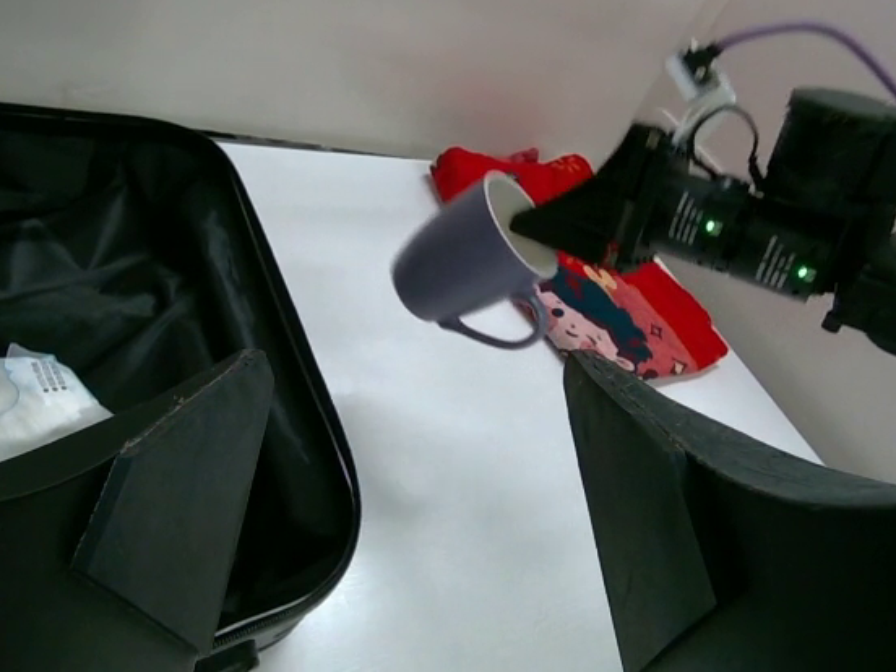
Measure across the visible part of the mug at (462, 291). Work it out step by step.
True span ≈ 9.6 cm
Endpoints: (423, 319), (535, 242)
Span in the image = √((535 − 423)² + (319 − 242)²) = 136 px
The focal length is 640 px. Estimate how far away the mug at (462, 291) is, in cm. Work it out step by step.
Depth = focal length × true span / span in the image = 640 × 9.6 / 136 = 45.2 cm
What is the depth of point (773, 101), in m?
0.85
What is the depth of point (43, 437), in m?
0.37
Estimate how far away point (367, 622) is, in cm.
43.7
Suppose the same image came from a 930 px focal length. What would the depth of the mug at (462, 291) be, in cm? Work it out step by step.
Depth = focal length × true span / span in the image = 930 × 9.6 / 136 = 65.6 cm
